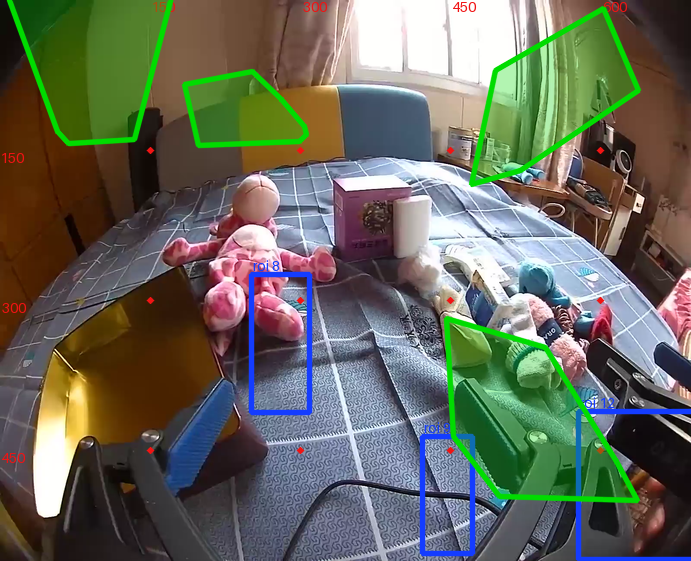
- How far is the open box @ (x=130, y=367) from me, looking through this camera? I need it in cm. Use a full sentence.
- Seen from the camera, the open box @ (x=130, y=367) lies at a depth of 24.9 cm.
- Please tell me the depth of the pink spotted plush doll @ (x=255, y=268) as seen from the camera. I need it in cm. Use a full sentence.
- Along the camera's viewing axis, the pink spotted plush doll @ (x=255, y=268) is 27.7 cm out.
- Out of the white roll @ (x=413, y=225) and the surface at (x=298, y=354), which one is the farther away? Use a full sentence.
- Of the white roll @ (x=413, y=225) and the surface at (x=298, y=354), the one with the larger depth is the white roll @ (x=413, y=225).
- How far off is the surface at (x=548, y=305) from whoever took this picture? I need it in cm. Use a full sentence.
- Relative to the camera, the surface at (x=548, y=305) sits at a depth of 27.8 cm.
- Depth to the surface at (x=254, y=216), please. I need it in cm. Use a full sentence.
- The distance from the camera to the surface at (x=254, y=216) comes out to 35.9 cm.
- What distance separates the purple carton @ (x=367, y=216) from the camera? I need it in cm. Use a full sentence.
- The image puts the purple carton @ (x=367, y=216) at a depth of 36.5 cm.
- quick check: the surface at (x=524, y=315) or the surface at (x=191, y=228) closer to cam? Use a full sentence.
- Between the surface at (x=524, y=315) and the surface at (x=191, y=228), the one more in the foreground is the surface at (x=524, y=315).
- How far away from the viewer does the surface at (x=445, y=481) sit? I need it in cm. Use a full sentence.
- Seen from the camera, the surface at (x=445, y=481) lies at a depth of 16.2 cm.
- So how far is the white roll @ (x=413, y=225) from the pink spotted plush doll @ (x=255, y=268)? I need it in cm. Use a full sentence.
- The estimated distance from the pink spotted plush doll @ (x=255, y=268) to the white roll @ (x=413, y=225) is 23.2 cm.
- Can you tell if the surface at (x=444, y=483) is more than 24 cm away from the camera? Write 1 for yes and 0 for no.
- 0
